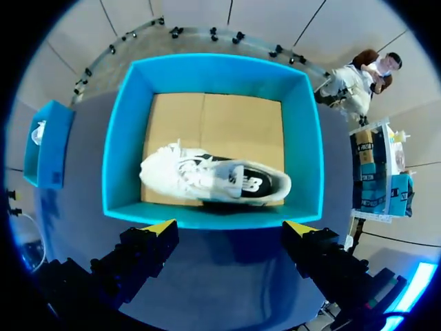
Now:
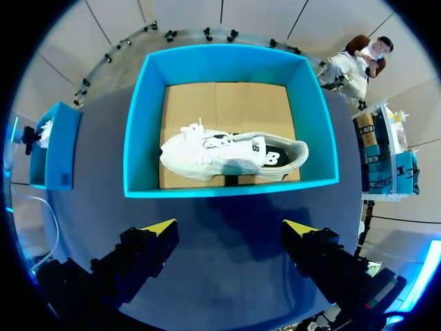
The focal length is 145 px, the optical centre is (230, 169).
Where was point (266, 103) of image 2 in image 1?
[257, 121]
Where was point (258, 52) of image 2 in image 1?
[254, 65]
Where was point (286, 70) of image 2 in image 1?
[283, 86]
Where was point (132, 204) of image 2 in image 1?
hidden
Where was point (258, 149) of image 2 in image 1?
[234, 181]
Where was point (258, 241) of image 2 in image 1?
[233, 260]
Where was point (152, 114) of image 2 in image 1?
[136, 126]
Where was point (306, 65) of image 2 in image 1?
[305, 82]
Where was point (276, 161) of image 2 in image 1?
[258, 187]
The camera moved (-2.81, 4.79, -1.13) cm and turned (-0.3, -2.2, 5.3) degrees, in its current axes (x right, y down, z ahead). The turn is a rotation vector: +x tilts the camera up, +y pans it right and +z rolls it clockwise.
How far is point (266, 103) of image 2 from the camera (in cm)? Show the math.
Match in image 1: (257, 121)
Lens distortion: too large to triangulate
Depth ~ 36.0 cm
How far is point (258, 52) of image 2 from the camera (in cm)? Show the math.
Match in image 1: (254, 65)
Lens distortion: too large to triangulate
Depth ~ 23.9 cm
